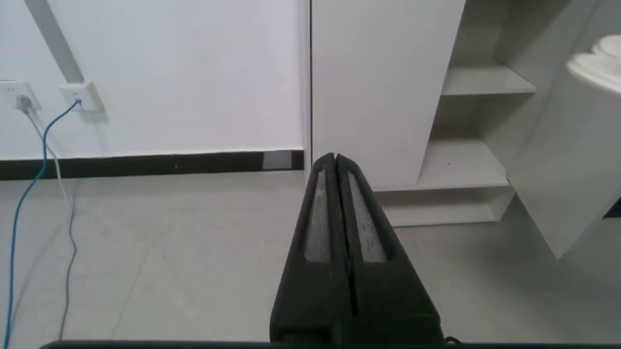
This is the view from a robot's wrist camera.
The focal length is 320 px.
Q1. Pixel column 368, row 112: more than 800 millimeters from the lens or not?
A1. no

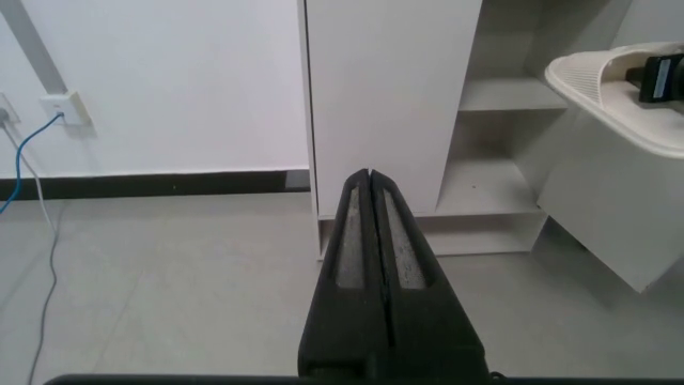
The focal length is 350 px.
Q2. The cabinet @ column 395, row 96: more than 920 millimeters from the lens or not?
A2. no

